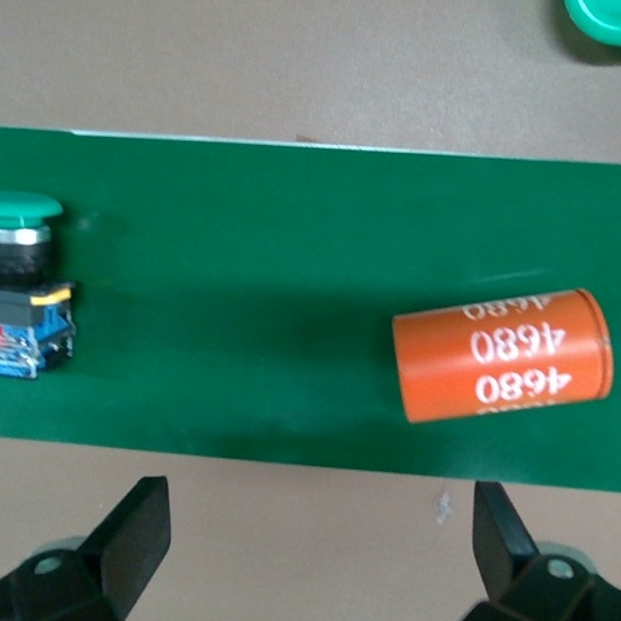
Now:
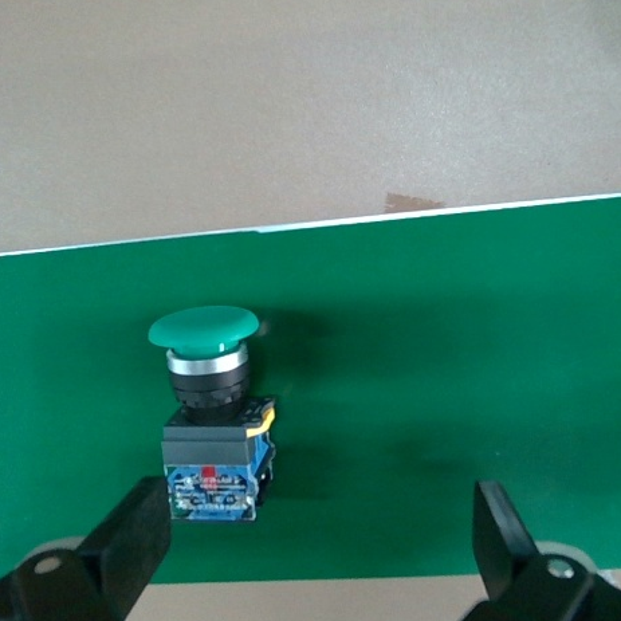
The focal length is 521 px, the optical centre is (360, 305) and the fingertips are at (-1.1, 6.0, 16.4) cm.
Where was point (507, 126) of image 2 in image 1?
[410, 91]
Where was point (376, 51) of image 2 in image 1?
[303, 3]
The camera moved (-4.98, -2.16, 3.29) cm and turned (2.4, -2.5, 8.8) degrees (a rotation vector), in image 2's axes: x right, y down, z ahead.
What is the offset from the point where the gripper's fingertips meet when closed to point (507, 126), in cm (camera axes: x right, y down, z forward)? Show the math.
In image 1: (410, 91)
Lens distortion: small
Without the rotation = (410, 91) rotated by (-2.4, 2.5, -8.8) degrees = (401, 109)
Shift in x = 401 - 507 = -106 px
Pixels from centre = 401 - 360 = 41 px
Depth = (focal length * move right - pixels from centre * move ahead) / shift = (521 * (-4.98) - 41 * 3.29) / (-106) = (-2594.58 - 134.89) / (-106) = -2729.47 / (-106) = 25.7 cm
Right of the camera = (x - centre x) * depth / focal length = (507 - 360) * 25.7 / 521 = 7.3 cm
Down from the camera = (y - centre y) * depth / focal length = (126 - 305) * 25.7 / 521 = -8.8 cm
Offset = (right, down, depth) - fingertips = (7.3, -8.8, 25.7) - (-1.1, 6.0, 16.4) = (8.4, -14.8, 9.3) cm
Would the fingertips close on that exact spot? no
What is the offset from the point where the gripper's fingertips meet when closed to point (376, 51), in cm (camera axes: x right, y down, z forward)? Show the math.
In image 1: (303, 3)
Lens distortion: small
Without the rotation = (303, 3) rotated by (-2.4, 2.5, -8.8) degrees = (284, 43)
Shift in x = 284 - 376 = -92 px
Pixels from centre = 284 - 360 = -76 px
Depth = (focal length * move right - pixels from centre * move ahead) / shift = (521 * (-4.98) - (-76) * 3.29) / (-92) = (-2594.58 - (-250.04)) / (-92) = -2344.54 / (-92) = 25.5 cm
Right of the camera = (x - centre x) * depth / focal length = (376 - 360) * 25.5 / 521 = 0.8 cm
Down from the camera = (y - centre y) * depth / focal length = (51 - 305) * 25.5 / 521 = -12.4 cm
Offset = (right, down, depth) - fingertips = (0.8, -12.4, 25.5) - (-1.1, 6.0, 16.4) = (1.9, -18.4, 9.1) cm
Would the fingertips close on that exact spot? no
